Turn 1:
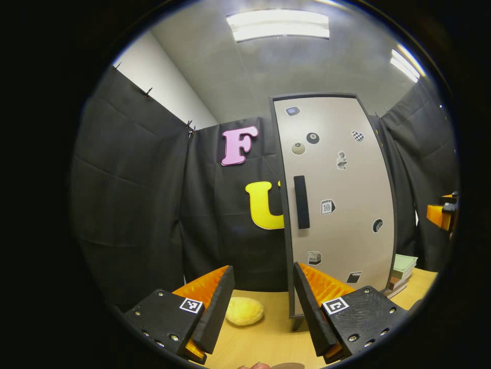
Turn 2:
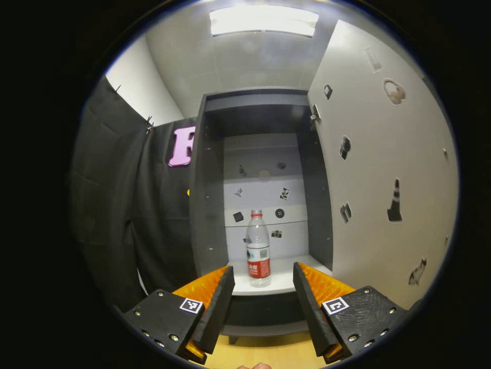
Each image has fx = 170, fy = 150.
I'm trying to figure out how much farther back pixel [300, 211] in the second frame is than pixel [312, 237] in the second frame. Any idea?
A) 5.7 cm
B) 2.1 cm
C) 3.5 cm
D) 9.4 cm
D

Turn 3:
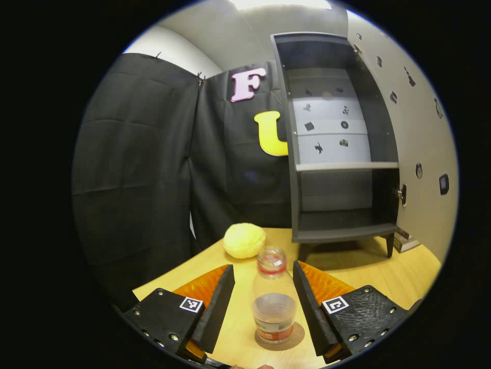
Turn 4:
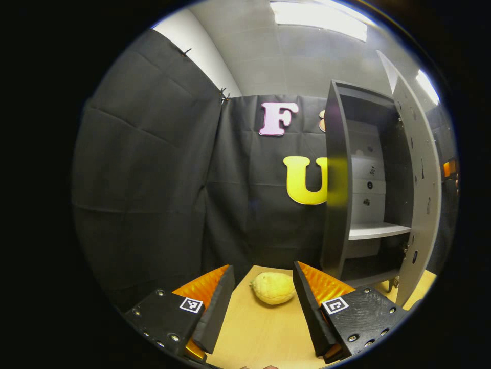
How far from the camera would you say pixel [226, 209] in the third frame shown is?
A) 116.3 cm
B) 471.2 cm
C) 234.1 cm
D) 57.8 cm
A

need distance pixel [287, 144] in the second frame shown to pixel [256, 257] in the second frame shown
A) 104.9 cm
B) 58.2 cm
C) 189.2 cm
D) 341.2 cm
B

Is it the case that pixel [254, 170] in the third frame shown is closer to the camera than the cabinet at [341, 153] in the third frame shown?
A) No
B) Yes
A

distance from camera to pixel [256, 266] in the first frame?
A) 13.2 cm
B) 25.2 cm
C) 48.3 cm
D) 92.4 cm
D

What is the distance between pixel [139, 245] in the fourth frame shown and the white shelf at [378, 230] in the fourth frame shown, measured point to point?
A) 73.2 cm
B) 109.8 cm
B

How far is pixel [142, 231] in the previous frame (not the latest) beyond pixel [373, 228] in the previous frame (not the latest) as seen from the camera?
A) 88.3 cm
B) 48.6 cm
B

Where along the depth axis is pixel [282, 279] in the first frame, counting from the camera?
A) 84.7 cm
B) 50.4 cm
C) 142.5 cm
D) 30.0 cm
A

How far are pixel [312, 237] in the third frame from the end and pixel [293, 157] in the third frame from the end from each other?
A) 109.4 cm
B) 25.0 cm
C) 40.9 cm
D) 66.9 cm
C

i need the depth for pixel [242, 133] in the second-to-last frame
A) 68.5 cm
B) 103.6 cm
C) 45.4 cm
B

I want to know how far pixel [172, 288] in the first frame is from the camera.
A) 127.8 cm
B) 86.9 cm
B

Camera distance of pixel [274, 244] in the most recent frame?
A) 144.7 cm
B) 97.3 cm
B

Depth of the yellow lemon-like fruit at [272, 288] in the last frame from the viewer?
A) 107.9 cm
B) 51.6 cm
B

